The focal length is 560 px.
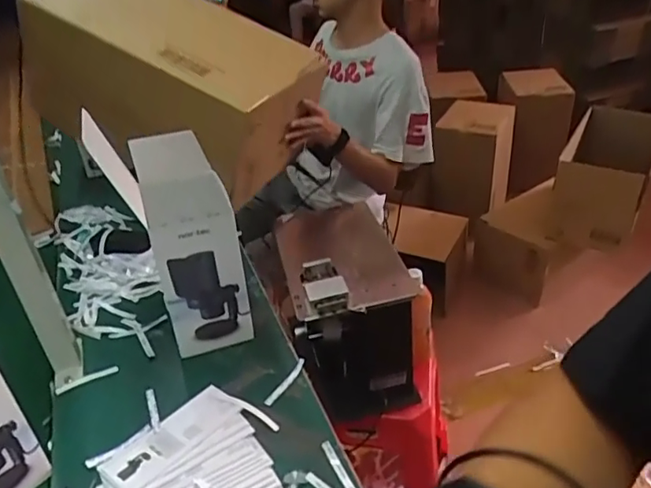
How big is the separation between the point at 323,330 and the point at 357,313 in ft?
0.343

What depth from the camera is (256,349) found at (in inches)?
35.02

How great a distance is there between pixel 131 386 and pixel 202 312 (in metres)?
0.151

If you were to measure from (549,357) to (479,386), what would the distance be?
1.110 feet

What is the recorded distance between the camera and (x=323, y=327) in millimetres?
993

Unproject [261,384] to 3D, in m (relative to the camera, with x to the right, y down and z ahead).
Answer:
(-0.091, 0.201, 0.796)

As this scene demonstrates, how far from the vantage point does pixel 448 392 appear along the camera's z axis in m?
1.699

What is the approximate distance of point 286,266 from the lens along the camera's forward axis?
101.0 cm

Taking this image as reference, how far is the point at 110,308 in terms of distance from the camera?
0.964m

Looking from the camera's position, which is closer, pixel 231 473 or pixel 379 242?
pixel 231 473

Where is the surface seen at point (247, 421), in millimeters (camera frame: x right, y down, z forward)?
(-102, 233, 731)

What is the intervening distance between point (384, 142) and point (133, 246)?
2.112 ft

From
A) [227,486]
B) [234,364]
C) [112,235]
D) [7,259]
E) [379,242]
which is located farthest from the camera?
[379,242]

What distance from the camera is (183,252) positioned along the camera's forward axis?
0.763 metres

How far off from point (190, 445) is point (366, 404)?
44.4 cm

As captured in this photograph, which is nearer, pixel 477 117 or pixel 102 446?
pixel 102 446

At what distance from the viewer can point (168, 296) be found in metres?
0.798

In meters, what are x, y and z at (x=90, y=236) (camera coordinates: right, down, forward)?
(-0.481, -0.015, 1.138)

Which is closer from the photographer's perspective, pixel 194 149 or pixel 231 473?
pixel 231 473

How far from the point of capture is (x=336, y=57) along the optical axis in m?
1.329

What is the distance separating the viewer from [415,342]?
1139 millimetres

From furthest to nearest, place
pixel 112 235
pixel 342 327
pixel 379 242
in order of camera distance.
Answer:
pixel 379 242 → pixel 112 235 → pixel 342 327

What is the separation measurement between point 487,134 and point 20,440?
1.925 m
